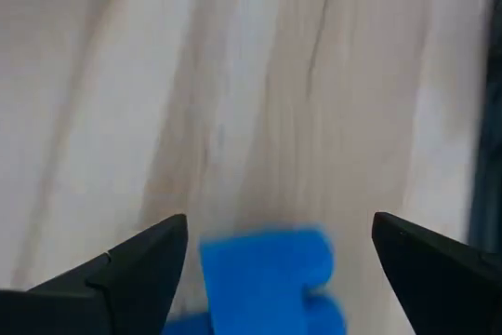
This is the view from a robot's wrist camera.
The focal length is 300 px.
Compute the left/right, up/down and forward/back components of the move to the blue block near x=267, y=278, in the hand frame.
0.3 centimeters left, 3.2 centimeters down and 0.8 centimeters forward
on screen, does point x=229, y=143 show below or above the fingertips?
above
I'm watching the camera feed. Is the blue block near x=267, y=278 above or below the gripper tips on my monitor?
below
